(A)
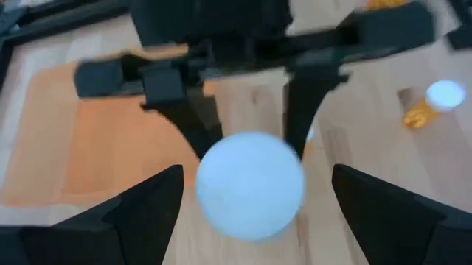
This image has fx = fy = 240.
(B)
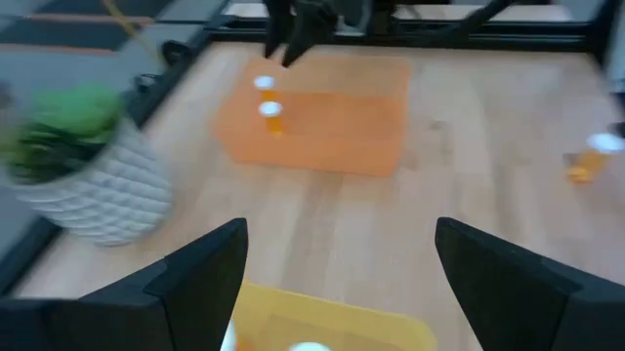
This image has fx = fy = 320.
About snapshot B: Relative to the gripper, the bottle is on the right.
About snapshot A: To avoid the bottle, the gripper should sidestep left.
